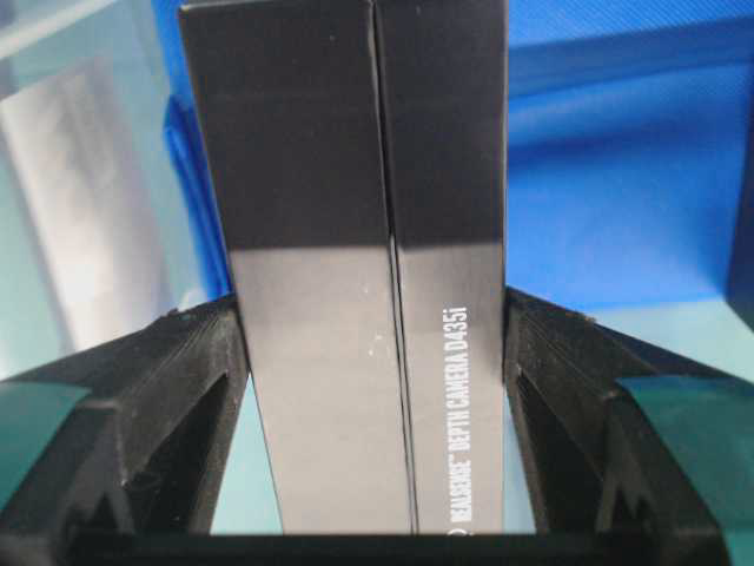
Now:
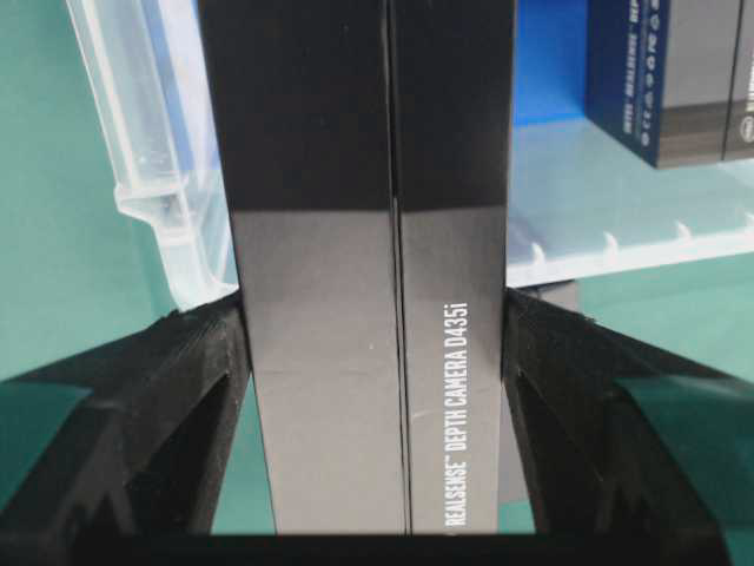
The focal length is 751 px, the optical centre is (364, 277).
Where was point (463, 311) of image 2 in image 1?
moved
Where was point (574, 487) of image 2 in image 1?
on the gripper
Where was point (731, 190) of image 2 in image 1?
out of view
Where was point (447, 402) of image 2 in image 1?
moved
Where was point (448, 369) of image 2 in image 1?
moved
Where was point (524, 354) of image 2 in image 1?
on the gripper
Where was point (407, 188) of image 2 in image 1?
moved
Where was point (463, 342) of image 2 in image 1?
moved
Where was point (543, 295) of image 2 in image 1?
hidden
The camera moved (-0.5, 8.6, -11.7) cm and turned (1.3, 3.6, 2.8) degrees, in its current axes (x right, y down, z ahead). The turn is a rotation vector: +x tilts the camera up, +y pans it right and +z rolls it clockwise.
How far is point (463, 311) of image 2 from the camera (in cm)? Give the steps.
Same point in image 1: it moved, so can't triangulate
Depth by eye ≈ 15.4 cm
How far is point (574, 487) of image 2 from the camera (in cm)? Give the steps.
Same point in image 1: it moves with the camera, so can't triangulate
Depth by eye ≈ 12.7 cm
